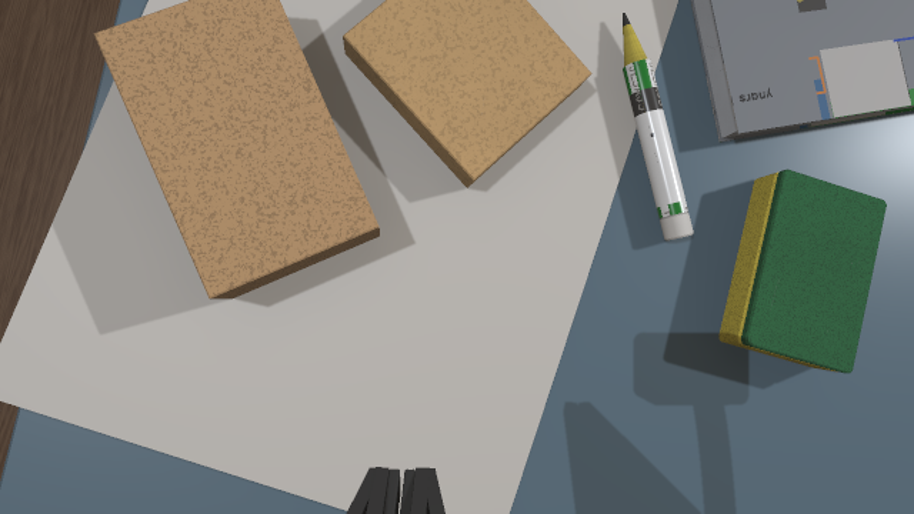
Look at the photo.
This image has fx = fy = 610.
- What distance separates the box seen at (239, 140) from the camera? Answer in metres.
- 0.288 m
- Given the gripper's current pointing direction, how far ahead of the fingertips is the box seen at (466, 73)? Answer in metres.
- 0.251 m
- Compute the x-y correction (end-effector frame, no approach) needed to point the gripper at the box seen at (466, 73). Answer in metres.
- Right 0.013 m, up 0.039 m
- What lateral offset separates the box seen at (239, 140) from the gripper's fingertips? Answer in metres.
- Left 0.095 m
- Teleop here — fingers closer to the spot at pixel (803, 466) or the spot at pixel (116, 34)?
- The spot at pixel (116, 34)
